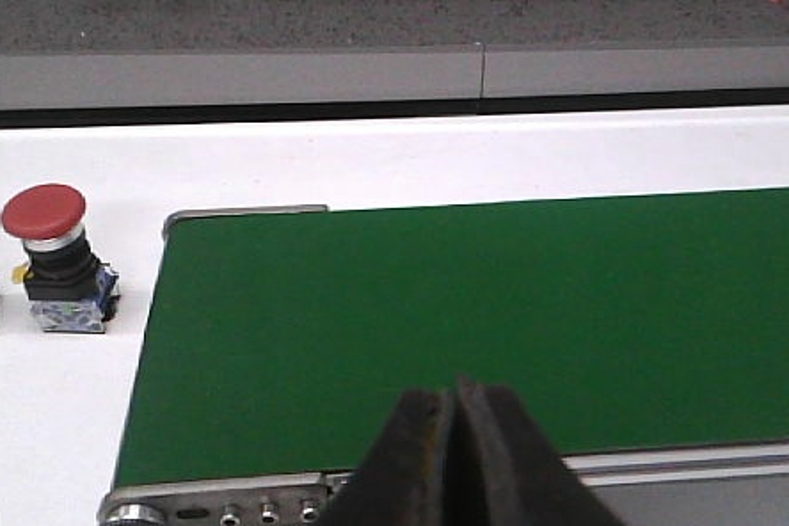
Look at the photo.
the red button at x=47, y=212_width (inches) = 1.5
